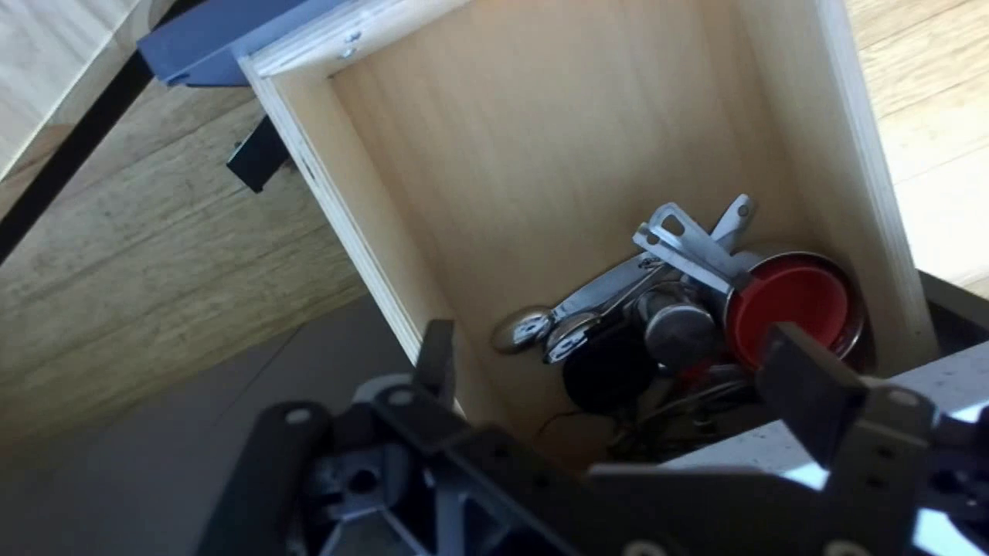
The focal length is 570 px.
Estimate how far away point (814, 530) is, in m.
0.07
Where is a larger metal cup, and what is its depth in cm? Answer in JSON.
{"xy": [856, 328], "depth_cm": 34.8}
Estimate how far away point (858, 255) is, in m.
0.33
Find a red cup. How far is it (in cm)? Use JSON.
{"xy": [796, 297], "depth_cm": 34.9}
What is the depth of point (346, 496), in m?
0.11
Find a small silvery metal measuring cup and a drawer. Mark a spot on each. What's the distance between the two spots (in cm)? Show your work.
Small silvery metal measuring cup: pixel (681, 330), depth ≈ 36.6 cm
Drawer: pixel (494, 131), depth ≈ 36.1 cm
Gap in the image plane ≈ 17.5 cm
Depth gap = 36.6 - 36.1 = 0.5 cm
Distance = sqrt(gap in the image plane^2 + depth gap^2) = sqrt(17.5^2 + 0.5^2) = 17.5 cm
